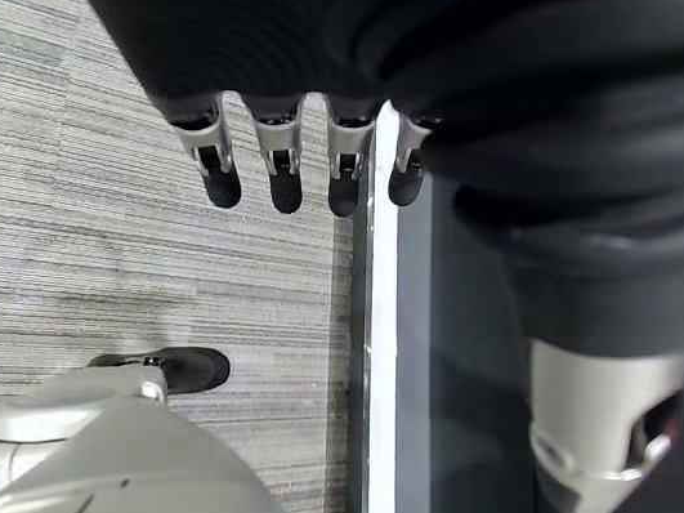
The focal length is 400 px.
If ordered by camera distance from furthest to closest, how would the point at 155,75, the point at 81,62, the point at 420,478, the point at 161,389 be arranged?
the point at 81,62 → the point at 420,478 → the point at 161,389 → the point at 155,75

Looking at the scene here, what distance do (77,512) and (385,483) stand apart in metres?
0.51

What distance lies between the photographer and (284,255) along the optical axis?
0.68 meters

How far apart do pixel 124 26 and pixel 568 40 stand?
63mm

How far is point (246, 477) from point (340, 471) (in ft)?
1.98

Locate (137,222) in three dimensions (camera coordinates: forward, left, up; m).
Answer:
(0.586, 0.293, 0.047)

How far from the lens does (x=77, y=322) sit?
1.725 feet

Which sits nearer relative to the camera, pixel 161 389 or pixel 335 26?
pixel 335 26

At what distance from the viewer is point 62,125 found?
571 mm

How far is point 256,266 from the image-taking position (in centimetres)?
65.3

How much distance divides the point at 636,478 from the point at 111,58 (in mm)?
747

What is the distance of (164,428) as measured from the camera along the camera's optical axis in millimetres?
151

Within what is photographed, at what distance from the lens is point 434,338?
0.60 m

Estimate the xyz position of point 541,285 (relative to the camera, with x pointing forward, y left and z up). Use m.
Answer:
(0.055, -0.027, -0.004)

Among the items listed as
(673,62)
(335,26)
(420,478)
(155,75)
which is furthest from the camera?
(420,478)

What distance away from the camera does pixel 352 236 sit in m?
0.75

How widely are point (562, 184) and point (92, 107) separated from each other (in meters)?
0.69

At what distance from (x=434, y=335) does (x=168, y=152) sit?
489 millimetres

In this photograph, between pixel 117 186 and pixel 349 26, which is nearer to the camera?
pixel 349 26

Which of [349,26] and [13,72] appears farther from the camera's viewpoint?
[13,72]

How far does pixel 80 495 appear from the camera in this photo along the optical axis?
9.1 cm

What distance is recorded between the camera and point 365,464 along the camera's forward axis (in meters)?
0.53

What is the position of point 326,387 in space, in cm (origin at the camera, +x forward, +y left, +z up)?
(66.4, 2.6, -22.3)
